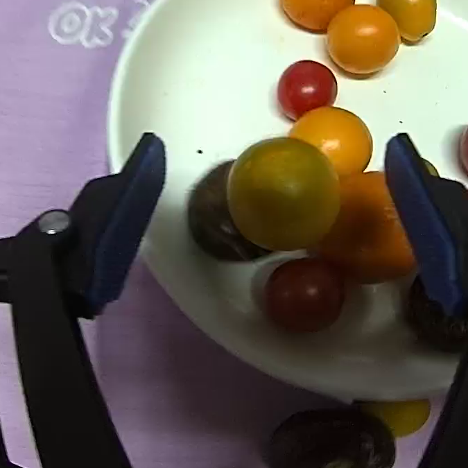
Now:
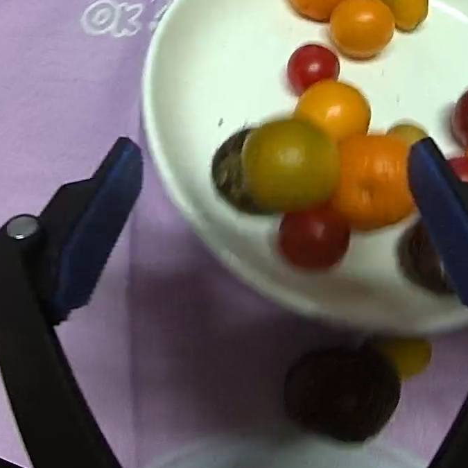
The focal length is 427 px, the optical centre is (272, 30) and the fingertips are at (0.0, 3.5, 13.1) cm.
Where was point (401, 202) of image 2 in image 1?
[403, 252]
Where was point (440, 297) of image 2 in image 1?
[446, 355]
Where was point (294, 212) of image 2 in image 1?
[283, 264]
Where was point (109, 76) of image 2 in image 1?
[77, 93]
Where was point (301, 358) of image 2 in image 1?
[289, 419]
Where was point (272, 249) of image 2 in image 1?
[256, 306]
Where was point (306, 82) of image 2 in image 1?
[299, 108]
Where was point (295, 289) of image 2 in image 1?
[280, 353]
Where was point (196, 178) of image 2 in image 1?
[169, 221]
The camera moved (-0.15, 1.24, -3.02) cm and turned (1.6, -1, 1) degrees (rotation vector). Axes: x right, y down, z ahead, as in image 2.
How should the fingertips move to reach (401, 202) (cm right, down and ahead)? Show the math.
Same point in image 1: (403, 252)
Lens distortion: too large to triangulate
Depth by eye ~ 16.2 cm
Right of the camera ~ 5.4 cm
Down from the camera ~ 7.2 cm
Offset = (right, down, depth) - fingertips = (5.4, 7.2, 16.2) - (0.0, 3.5, 13.1) = (5.4, 3.7, 3.1) cm
Would the fingertips close on that exact spot? no
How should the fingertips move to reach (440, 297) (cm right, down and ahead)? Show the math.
Same point in image 1: (446, 355)
Lens distortion: too large to triangulate
Depth by eye ~ 14.8 cm
Right of the camera ~ 7.3 cm
Down from the camera ~ 11.6 cm
Offset = (right, down, depth) - fingertips = (7.3, 11.6, 14.8) - (0.0, 3.5, 13.1) = (7.3, 8.1, 1.7) cm
Would the fingertips close on that exact spot? no
